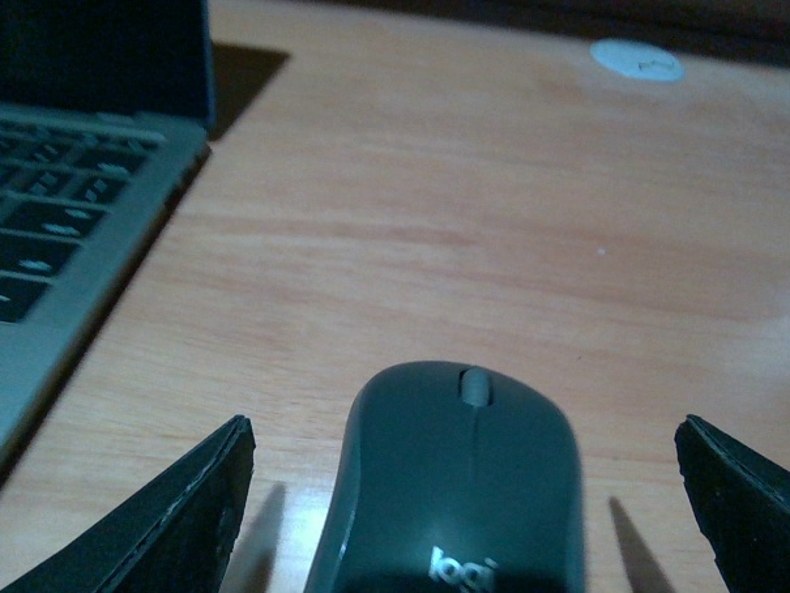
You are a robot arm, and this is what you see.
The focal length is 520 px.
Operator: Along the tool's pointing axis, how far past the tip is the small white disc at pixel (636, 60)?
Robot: 0.374 m
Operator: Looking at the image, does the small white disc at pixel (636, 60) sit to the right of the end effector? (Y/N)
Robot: Y
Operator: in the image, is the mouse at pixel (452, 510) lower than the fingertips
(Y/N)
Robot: Y
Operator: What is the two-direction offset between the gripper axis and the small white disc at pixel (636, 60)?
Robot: 0.161 m to the right, then 0.043 m up
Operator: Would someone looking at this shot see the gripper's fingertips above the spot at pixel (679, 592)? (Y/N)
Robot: Y
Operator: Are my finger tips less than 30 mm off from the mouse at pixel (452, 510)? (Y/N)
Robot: Y
